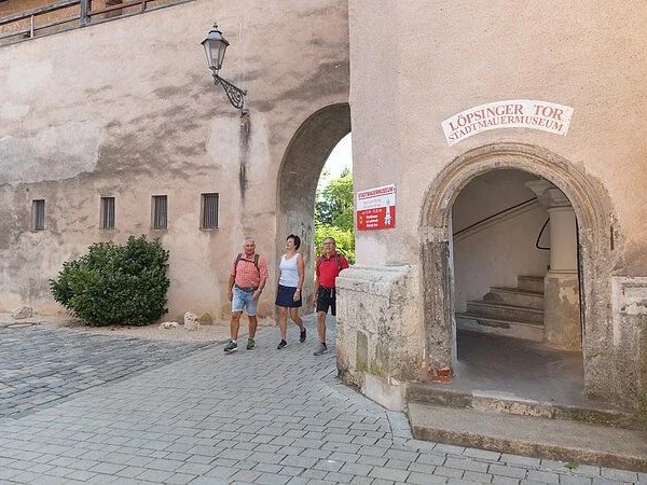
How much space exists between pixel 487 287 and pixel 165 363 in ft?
16.9

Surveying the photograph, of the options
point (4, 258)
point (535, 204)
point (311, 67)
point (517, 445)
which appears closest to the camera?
point (517, 445)

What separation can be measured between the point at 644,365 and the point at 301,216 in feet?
26.6

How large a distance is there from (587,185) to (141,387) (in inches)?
205

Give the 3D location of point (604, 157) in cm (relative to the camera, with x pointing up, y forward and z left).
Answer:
(71, 417, -237)

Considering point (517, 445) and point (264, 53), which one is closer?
point (517, 445)

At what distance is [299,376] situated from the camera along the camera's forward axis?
623 cm

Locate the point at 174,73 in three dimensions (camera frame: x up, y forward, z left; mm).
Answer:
(3799, 11420, 3356)

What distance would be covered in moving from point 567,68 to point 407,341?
9.24 feet

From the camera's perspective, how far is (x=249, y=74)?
35.1 feet

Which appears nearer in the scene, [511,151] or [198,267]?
[511,151]

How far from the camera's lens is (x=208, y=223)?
11.0 meters

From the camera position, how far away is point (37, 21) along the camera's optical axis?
15.6m

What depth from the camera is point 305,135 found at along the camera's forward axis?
34.3 ft

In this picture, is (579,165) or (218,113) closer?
(579,165)

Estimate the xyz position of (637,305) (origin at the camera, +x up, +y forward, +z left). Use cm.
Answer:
(-51, 398, -254)

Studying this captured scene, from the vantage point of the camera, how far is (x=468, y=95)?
463 cm

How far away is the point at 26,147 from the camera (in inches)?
529

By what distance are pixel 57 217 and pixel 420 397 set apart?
446 inches

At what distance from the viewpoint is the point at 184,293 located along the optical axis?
11177 mm

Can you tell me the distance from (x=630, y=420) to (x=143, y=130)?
11.0 meters

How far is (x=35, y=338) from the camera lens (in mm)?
9531

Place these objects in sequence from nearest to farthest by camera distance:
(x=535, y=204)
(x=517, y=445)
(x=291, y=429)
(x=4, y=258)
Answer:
(x=517, y=445)
(x=291, y=429)
(x=535, y=204)
(x=4, y=258)
